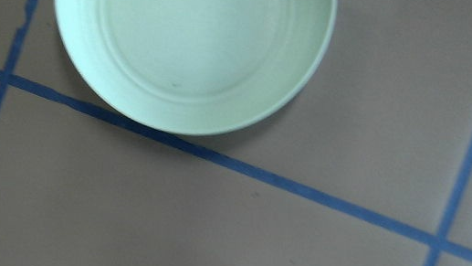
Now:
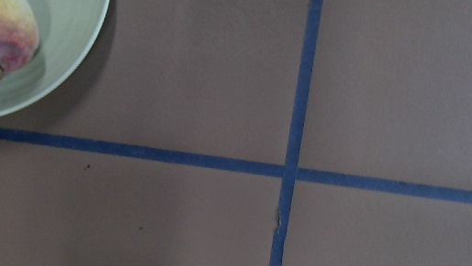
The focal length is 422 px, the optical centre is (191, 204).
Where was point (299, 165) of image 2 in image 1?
[448, 238]
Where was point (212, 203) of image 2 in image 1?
[361, 254]
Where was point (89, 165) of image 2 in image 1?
[257, 194]
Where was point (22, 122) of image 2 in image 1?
[206, 140]
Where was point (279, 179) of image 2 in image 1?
[427, 246]
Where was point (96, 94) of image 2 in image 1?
[279, 131]
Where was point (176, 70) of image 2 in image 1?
[357, 127]
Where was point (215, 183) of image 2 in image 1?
[368, 236]
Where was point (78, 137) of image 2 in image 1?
[253, 166]
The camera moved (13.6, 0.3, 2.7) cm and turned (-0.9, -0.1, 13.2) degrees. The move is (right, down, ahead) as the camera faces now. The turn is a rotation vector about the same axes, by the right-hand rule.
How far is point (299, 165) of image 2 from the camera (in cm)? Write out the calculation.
Same point in image 1: (448, 238)
Lens distortion: small
Corrected for the turn = (448, 238) rotated by (0.9, 0.1, -13.2) degrees = (449, 172)
Disparity in x = 449 - 299 = 150 px
Pixels from centre = 449 - 191 = 258 px
Depth = (focal length * move right - pixels from centre * move ahead) / disparity = (422 * 13.6 - 258 * 2.7) / 150 = (5739.2 - 696.6) / 150 = 5042.6 / 150 = 33.6 cm
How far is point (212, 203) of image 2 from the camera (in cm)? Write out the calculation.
Same point in image 1: (361, 254)
Lens distortion: small
Corrected for the turn = (361, 254) rotated by (0.9, 0.1, -13.2) degrees = (368, 207)
Disparity in x = 368 - 212 = 156 px
Pixels from centre = 368 - 191 = 177 px
Depth = (focal length * move right - pixels from centre * move ahead) / disparity = (422 * 13.6 - 177 * 2.7) / 156 = (5739.2 - 477.9) / 156 = 5261.3 / 156 = 33.7 cm
